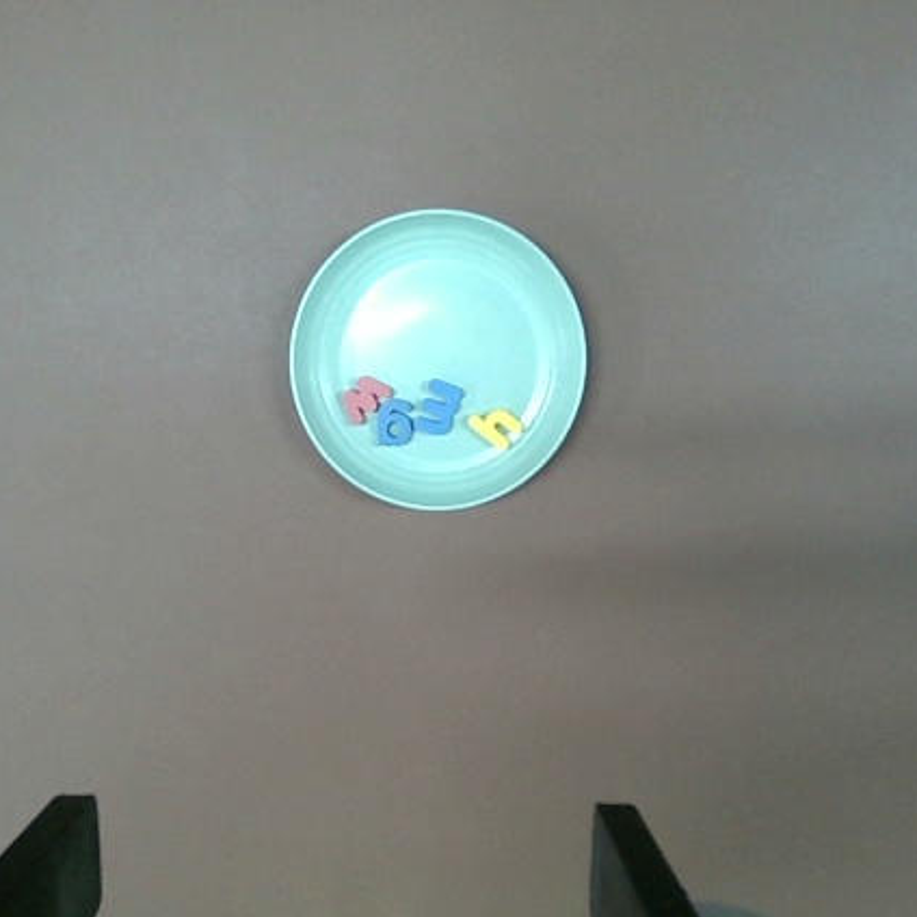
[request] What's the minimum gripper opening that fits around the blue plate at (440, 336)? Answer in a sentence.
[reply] The blue plate at (440, 336) measures 19.8 centimetres across.
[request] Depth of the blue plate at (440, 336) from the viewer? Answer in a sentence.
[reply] From the lens, the blue plate at (440, 336) is about 57.9 centimetres away.
